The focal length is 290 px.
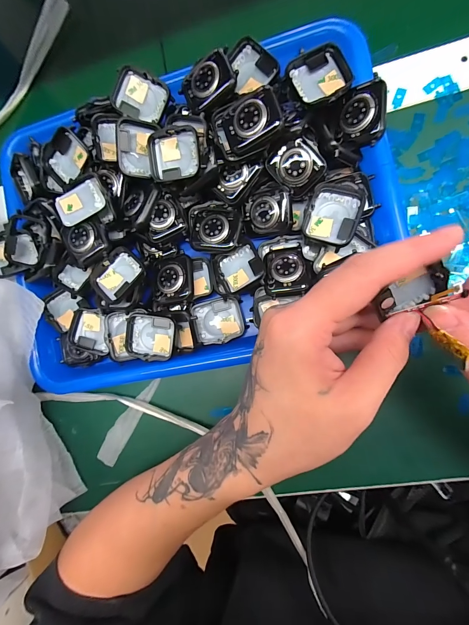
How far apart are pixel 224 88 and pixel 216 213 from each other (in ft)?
0.298

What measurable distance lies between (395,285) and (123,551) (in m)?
0.242

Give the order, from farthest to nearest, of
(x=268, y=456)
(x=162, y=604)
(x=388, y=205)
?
(x=162, y=604), (x=388, y=205), (x=268, y=456)

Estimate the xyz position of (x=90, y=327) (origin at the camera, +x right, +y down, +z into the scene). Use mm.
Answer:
(-133, 13, 270)

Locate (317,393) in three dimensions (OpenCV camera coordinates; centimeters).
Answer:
(3.8, 3.7, 13.5)

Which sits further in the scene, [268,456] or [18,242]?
[18,242]

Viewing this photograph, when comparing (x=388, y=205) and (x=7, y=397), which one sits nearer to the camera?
(x=388, y=205)

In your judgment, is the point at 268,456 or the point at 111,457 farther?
the point at 111,457

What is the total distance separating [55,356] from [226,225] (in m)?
0.202

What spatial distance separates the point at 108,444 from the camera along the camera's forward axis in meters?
0.282

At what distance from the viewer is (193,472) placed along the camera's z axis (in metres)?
0.172

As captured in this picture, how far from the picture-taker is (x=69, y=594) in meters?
0.208

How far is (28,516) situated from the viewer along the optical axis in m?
0.233

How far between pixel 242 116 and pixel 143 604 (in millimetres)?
383

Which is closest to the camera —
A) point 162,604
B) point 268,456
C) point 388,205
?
point 268,456

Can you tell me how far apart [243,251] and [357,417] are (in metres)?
0.161

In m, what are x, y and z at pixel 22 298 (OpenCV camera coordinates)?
(-0.201, -0.013, 0.279)

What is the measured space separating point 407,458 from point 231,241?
231 mm

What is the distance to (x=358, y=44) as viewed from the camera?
0.728 ft

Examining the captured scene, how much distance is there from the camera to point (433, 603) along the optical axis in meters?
0.224

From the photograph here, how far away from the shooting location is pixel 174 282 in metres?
0.245

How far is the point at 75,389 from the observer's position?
0.269 m

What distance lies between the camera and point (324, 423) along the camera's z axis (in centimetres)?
13.6
